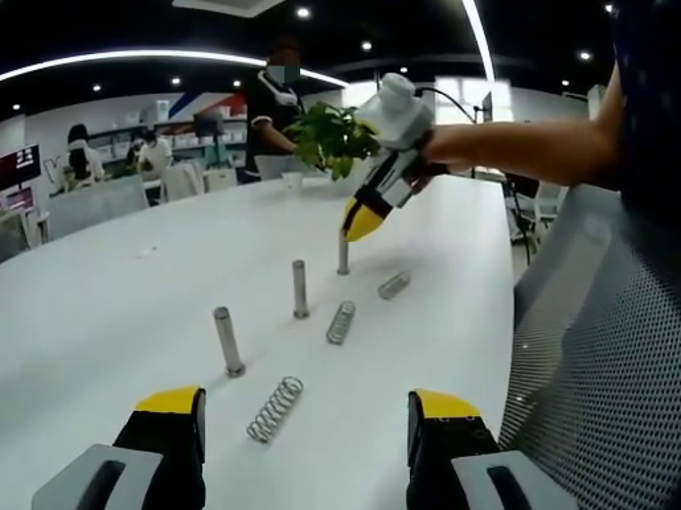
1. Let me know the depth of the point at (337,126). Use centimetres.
78.5 centimetres
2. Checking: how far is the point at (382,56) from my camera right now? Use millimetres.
3943 millimetres
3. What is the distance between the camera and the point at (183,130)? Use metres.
4.032 metres
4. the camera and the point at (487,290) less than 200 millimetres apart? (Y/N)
N
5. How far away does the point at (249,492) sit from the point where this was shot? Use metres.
0.105 metres
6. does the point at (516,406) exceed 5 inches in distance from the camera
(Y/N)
Y
